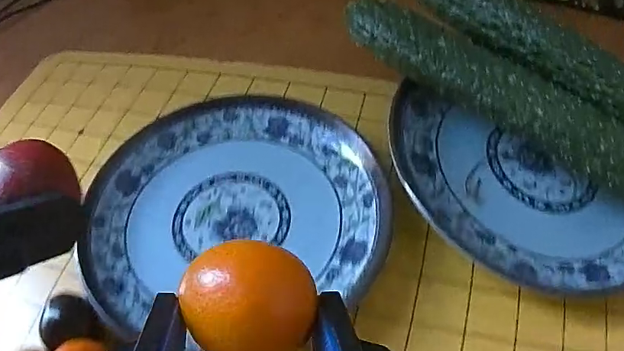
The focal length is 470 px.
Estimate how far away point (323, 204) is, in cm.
22.3
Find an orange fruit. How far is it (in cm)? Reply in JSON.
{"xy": [247, 297], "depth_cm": 10.5}
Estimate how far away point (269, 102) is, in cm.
25.8
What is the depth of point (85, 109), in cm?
30.4
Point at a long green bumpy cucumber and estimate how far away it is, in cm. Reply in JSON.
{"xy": [570, 128], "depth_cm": 17.7}
